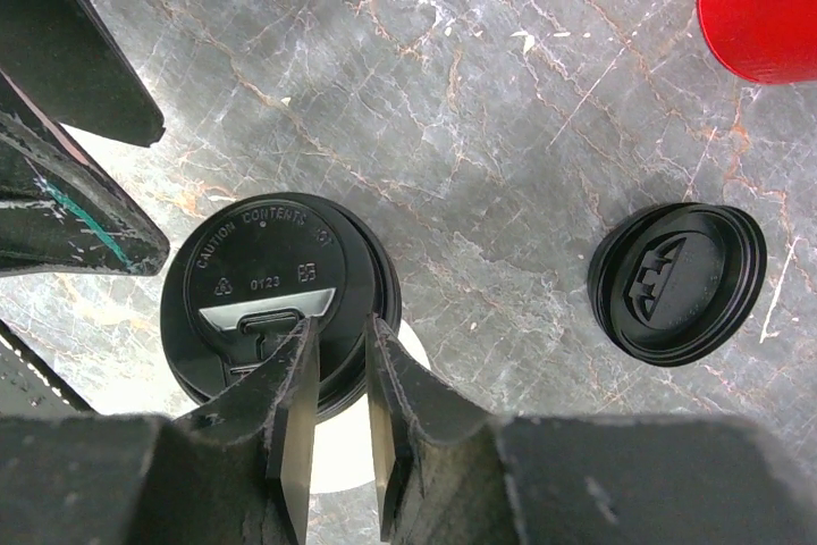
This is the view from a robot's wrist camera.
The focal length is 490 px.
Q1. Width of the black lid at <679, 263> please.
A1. ~3.7 inches.

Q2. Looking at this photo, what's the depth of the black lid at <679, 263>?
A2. ~10.6 inches.

